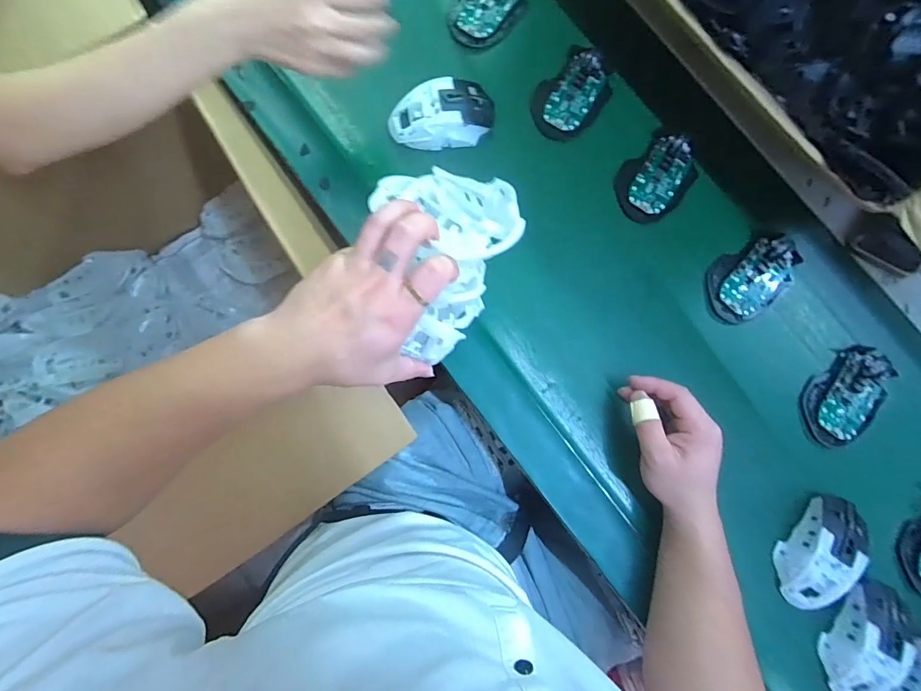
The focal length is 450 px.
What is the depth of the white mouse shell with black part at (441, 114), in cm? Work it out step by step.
Endpoints: (389, 115), (495, 115)
Real size ≈ 11.9 cm
Apparent size = 495 − 389 = 106 px
Distance = focal length × real size / apparent size = 450 × 11.9 / 106 = 50.5 cm
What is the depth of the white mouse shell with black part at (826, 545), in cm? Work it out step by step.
Endpoints: (819, 494), (819, 610)
Real size ≈ 11.6 cm
Apparent size = 610 − 494 = 116 px
Distance = focal length × real size / apparent size = 450 × 11.6 / 116 = 45.0 cm
